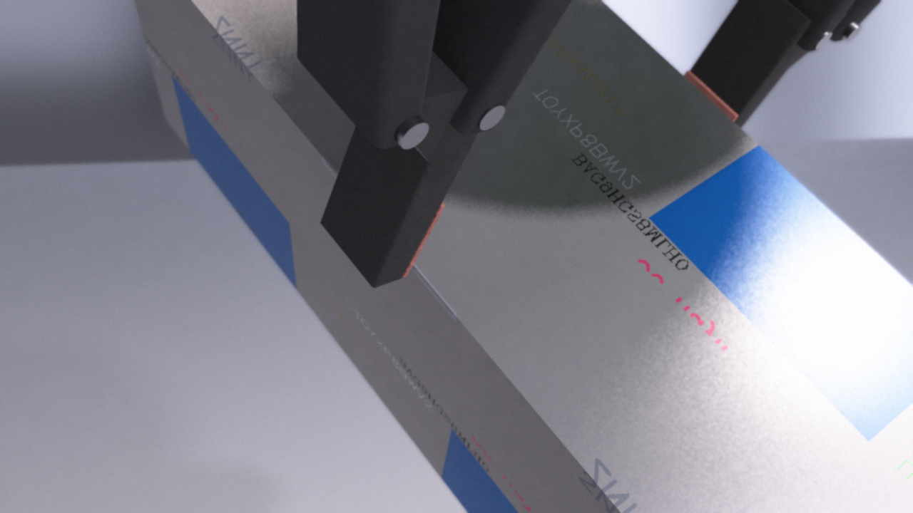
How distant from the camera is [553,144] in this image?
0.606 ft

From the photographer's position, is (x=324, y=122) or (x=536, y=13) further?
(x=324, y=122)

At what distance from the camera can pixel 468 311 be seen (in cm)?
16.5

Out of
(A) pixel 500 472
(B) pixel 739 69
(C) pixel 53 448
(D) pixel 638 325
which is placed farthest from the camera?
(C) pixel 53 448

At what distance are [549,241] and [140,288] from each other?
1.243 m

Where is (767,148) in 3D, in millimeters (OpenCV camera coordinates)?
(1292, -448, 4146)

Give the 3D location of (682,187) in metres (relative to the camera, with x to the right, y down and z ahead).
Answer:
(0.041, -0.013, 0.182)

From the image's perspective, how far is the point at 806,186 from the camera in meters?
2.548

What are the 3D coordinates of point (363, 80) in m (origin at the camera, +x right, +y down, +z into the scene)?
(-0.011, -0.022, 0.123)

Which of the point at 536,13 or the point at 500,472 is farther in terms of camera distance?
the point at 500,472

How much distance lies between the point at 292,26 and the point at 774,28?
10.1cm

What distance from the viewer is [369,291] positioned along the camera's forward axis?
7.77 inches

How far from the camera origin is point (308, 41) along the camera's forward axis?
0.131 meters

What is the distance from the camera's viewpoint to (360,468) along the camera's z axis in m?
0.680

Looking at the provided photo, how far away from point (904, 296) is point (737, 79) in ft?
0.221

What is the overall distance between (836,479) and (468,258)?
6.8cm

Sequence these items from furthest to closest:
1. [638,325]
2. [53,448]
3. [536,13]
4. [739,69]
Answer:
1. [53,448]
2. [739,69]
3. [638,325]
4. [536,13]

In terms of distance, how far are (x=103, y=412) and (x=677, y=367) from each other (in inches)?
28.86

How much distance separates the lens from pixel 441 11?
138mm

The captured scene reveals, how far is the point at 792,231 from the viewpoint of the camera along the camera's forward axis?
17.9cm

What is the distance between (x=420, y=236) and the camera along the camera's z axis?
0.162 m

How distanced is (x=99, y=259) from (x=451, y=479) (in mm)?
1480

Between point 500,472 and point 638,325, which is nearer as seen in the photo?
point 638,325
